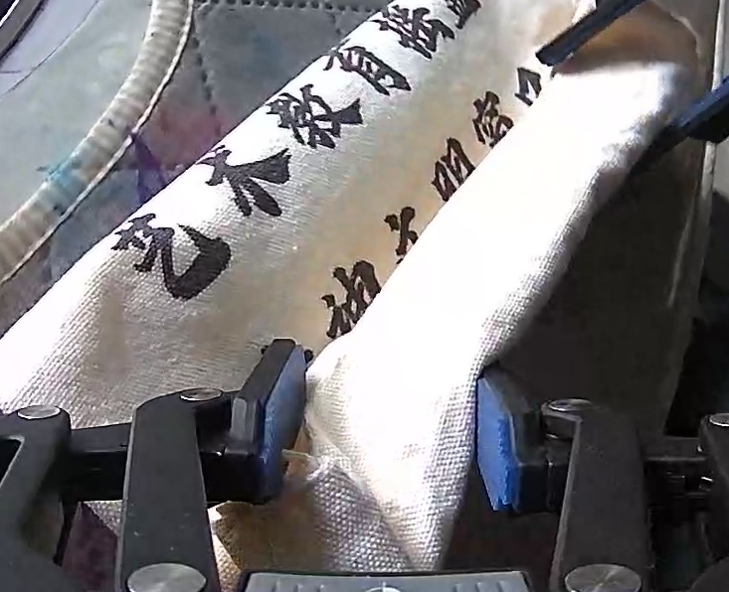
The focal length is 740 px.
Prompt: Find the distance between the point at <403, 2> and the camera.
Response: The camera is 21.9cm from the point at <403, 2>.

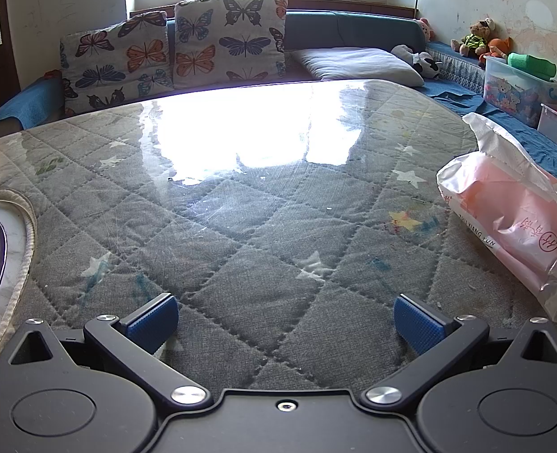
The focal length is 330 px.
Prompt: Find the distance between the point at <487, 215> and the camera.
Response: The camera is 17.6cm from the point at <487, 215>.

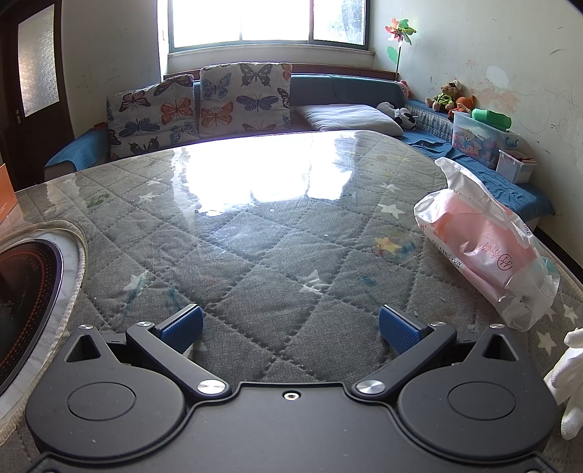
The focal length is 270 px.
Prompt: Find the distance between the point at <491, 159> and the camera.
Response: The camera is 122.5cm from the point at <491, 159>.

